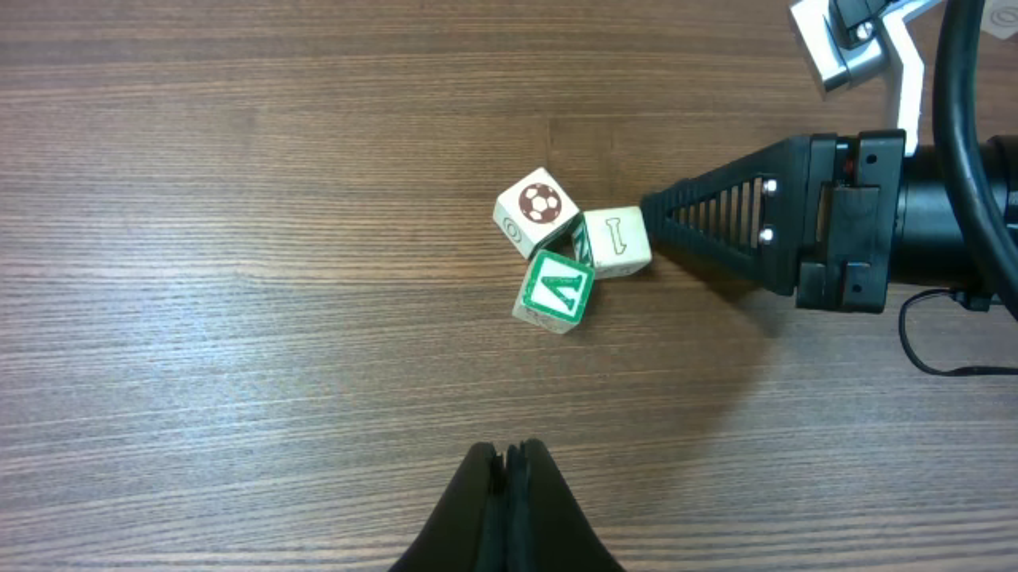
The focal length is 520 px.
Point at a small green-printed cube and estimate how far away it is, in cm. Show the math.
Position in the image: (552, 296)
Endpoints: (525, 281), (586, 304)
Span in pixels = sqrt((586 - 525)^2 + (304 - 281)^2) = 65 px
Real span ≈ 3.1 cm
Depth = focal length * real span / span in pixels = 520 * 3.1 / 65 = 24.8 cm
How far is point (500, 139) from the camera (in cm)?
29.4
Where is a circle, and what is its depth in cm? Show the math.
Position in the image: (538, 197)
Endpoints: (525, 188), (555, 219)
Span in pixels = sqrt((555 - 525)^2 + (219 - 188)^2) = 43 px
Real span ≈ 2.1 cm
Depth = focal length * real span / span in pixels = 520 * 2.1 / 43 = 25.4 cm
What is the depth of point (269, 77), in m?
0.286
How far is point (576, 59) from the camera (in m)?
0.313
